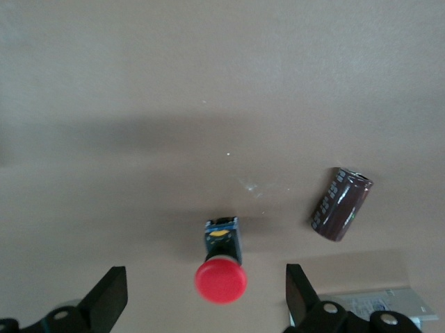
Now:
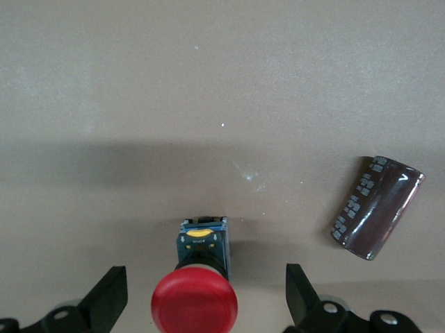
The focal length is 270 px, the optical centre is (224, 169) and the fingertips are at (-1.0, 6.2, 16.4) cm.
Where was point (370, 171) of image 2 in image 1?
[336, 180]
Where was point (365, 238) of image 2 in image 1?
[333, 228]
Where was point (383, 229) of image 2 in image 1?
[344, 221]
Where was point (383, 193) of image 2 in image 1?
[343, 197]
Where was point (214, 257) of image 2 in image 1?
[230, 248]
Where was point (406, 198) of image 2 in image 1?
[359, 199]
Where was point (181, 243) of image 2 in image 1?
[207, 241]
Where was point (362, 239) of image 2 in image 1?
[331, 229]
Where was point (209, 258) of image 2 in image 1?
[227, 249]
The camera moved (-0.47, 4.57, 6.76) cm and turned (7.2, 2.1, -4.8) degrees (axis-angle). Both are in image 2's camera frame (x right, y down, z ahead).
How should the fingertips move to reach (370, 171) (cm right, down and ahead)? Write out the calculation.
Same point in image 1: (336, 180)
Lens distortion: small
Without the rotation = (336, 180) rotated by (-7.2, -2.1, 4.8) degrees = (323, 223)
Disparity in y = 223 - 171 = 52 px
Pixels from centre = 223 - 169 = 54 px
Depth = (focal length * move down - pixels from centre * move ahead) / disparity = (270 * 4.57 - 54 * 6.76) / 52 = (1233.9 - 365.04) / 52 = 868.86 / 52 = 16.7 cm
Right of the camera = (x - centre x) * depth / focal length = (370 - 224) * 16.7 / 270 = 9.0 cm
Down from the camera = (y - centre y) * depth / focal length = (171 - 169) * 16.7 / 270 = 0.1 cm
Offset = (right, down, depth) - fingertips = (9.0, 0.1, 16.7) - (-1.0, 6.2, 16.4) = (10.0, -6.1, 0.3) cm
Would closing now pinch that exact spot? no
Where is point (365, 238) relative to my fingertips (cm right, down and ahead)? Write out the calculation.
Same point in image 1: (333, 228)
Lens distortion: small
Without the rotation = (333, 228) rotated by (-7.2, -2.1, 4.8) degrees = (319, 272)
Disparity in x = 319 - 365 = -46 px
Pixels from centre = 319 - 224 = 95 px
Depth = (focal length * move right - pixels from centre * move ahead) / disparity = (270 * (-0.47) - 95 * 6.76) / (-46) = (-126.9 - 642.2) / (-46) = -769.1 / (-46) = 16.7 cm
Right of the camera = (x - centre x) * depth / focal length = (365 - 224) * 16.7 / 270 = 8.7 cm
Down from the camera = (y - centre y) * depth / focal length = (238 - 169) * 16.7 / 270 = 4.3 cm
Offset = (right, down, depth) - fingertips = (8.7, 4.3, 16.7) - (-1.0, 6.2, 16.4) = (9.7, -1.9, 0.3) cm
Would closing now pinch that exact spot? no
